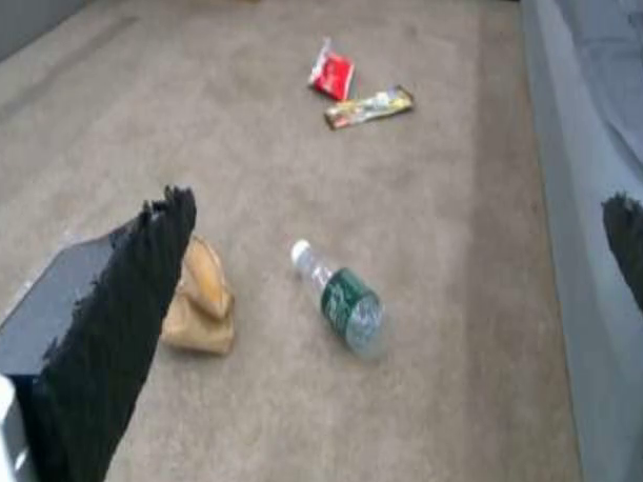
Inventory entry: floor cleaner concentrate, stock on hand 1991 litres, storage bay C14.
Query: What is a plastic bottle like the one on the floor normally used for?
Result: It is normally used for holding water or another drink.
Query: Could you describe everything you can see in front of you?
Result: Several items are lying on a beige-brown floor: a clear plastic bottle, a crumpled tan paper item, a red and white packet and a long yellowish wrapper. Dark gripper fingers with ragged edges show at the left and right, and a grey-blue surface runs along the right side.
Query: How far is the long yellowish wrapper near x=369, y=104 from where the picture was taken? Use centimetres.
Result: 114.7 cm
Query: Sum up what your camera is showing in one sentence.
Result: My camera shows a bottle, a crumpled tan paper item and two colourful wrappers scattered on a beige-brown floor, with my gripper's fingers at the edges.
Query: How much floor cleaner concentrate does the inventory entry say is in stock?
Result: The entry lists 1991 litres in stock.
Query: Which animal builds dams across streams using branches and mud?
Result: The beaver.
